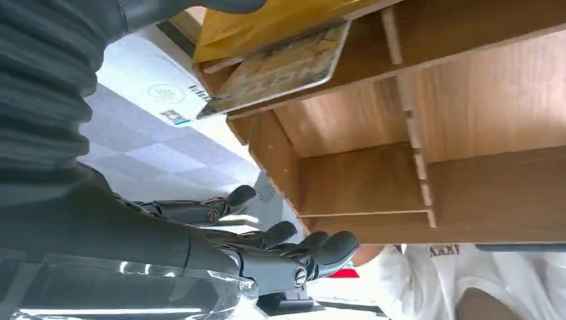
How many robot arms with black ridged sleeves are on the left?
Just one
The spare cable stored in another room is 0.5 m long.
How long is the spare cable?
0.5 m
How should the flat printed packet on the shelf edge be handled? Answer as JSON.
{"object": "flat printed packet", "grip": "gentle pinch on its edges", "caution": "avoid bending it or knocking it off the shelf"}
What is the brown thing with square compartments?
It is a wooden shelf unit.
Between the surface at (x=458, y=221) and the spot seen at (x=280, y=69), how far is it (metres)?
0.183 m.
